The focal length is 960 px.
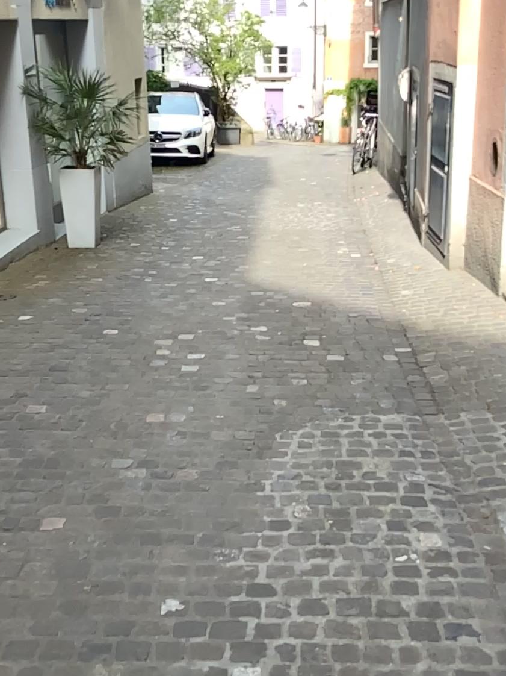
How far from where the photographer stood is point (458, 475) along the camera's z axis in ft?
12.0

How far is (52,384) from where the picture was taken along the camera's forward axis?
469cm

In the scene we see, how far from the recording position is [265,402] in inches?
176

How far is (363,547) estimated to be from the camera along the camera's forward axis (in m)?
3.15

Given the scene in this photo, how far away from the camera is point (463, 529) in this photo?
324 cm

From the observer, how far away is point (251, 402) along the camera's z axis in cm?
448

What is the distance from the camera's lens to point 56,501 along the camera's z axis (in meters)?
3.46

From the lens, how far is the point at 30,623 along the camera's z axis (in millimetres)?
2709

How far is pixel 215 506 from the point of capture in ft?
11.3
